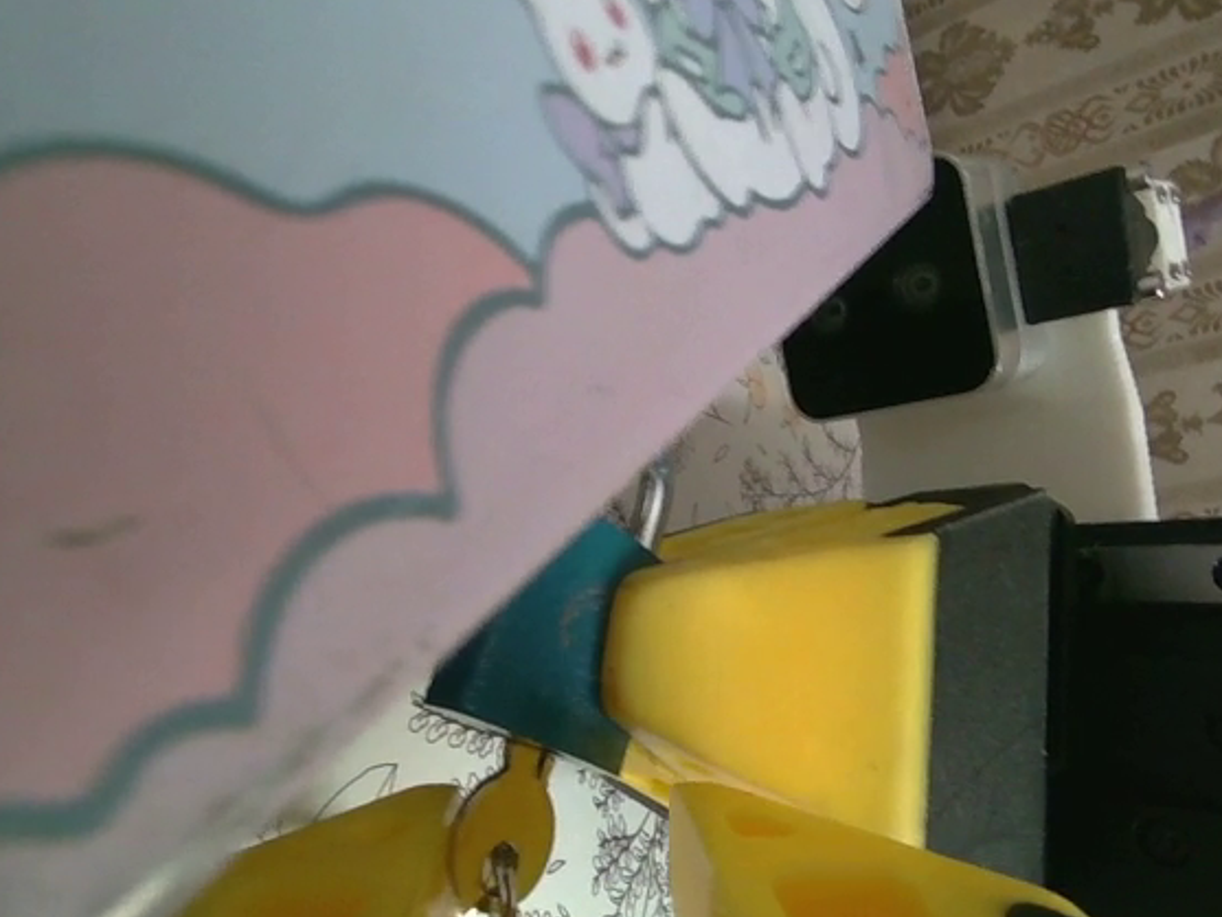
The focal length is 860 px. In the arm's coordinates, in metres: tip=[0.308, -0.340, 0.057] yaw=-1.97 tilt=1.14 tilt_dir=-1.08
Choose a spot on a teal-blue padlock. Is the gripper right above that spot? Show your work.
Teal-blue padlock: pixel (525, 681)
Going straight down, the gripper lands at: (565, 820)
Offset right in the image ≈ -0.016 m
Offset up in the image ≈ 0.013 m
Image right, in the arm's axes = (cos(yaw), sin(yaw)) = (cos(-1.97), sin(-1.97)) = (-0.389, -0.921)
Image up, in the arm's axes = (-sin(yaw), cos(yaw)) = (0.921, -0.389)
Move = offset right × image right + offset up × image up = -0.016 × (-0.389, -0.921) + 0.013 × (0.921, -0.389) = (0.018, 0.010) m
New position = tip + move = (0.308, -0.340) + (0.018, 0.010) = (0.326, -0.330) m
Length of the move = √(0.018² + 0.010²) = 0.021 m
Lined up (within 0.02 m)? 0.021 ≥ 0.02, so no
